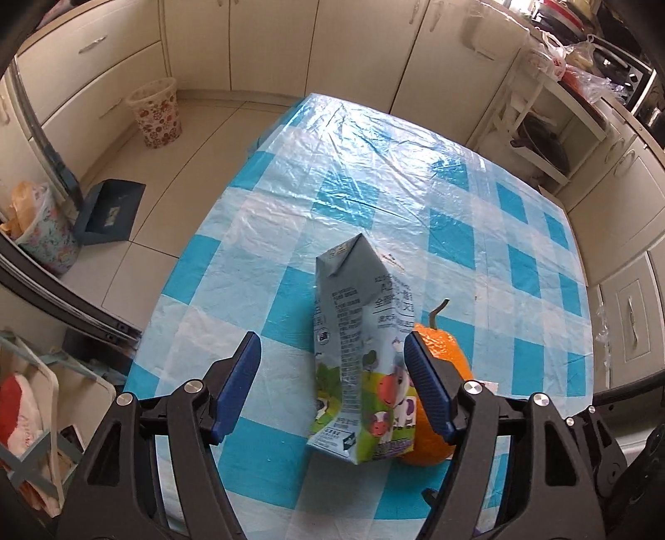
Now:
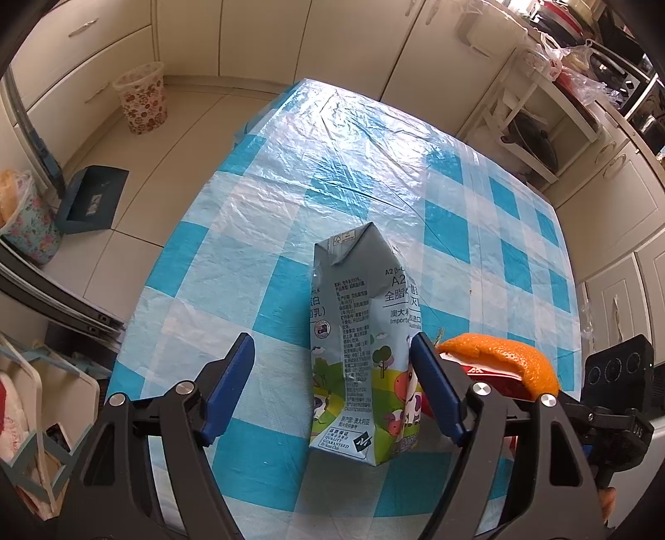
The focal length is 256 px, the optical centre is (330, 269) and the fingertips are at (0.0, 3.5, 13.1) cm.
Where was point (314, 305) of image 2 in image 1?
[316, 314]
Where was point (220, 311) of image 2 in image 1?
[230, 317]
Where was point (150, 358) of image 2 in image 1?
[164, 359]
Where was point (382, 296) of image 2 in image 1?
[372, 303]
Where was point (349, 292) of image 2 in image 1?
[344, 300]
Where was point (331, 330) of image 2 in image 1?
[330, 336]
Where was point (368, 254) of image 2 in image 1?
[359, 265]
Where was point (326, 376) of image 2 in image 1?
[327, 379]
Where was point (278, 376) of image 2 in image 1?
[282, 378]
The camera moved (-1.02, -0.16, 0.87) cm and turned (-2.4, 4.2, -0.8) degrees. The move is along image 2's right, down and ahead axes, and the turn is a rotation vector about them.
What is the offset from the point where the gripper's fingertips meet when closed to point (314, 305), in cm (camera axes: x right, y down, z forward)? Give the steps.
Match in image 1: (316, 314)
Lens distortion: small
Without the rotation = (316, 314) rotated by (2.4, -4.2, 0.8) degrees = (297, 303)
Shift in x = 297 - 314 = -17 px
Pixels from centre = 297 - 330 = -33 px
Depth = (focal length × move right - pixels from centre × move ahead) / shift = (256 × (-1.02) - (-33) × 0.87) / (-17) = (-261.12 - (-28.71)) / (-17) = -232.41 / (-17) = 13.7 cm
Right of the camera = (x - centre x) × depth / focal length = (314 - 330) × 13.7 / 256 = -0.9 cm
Down from the camera = (y - centre y) × depth / focal length = (305 - 269) × 13.7 / 256 = 1.9 cm
From the fingertips = (right, down, depth) - fingertips = (-0.9, 1.9, 13.7) - (0.0, 3.5, 13.1) = (-0.9, -1.6, 0.6) cm
Between the fingers? maybe
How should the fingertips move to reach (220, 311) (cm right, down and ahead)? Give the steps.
Match in image 1: (230, 317)
Lens distortion: too large to triangulate
Estimated depth ≈ 14.8 cm
Right of the camera ≈ -6.9 cm
Down from the camera ≈ 2.6 cm
From the fingertips = (right, down, depth) - fingertips = (-6.9, 2.6, 14.8) - (0.0, 3.5, 13.1) = (-6.9, -0.9, 1.7) cm
Between the fingers? no
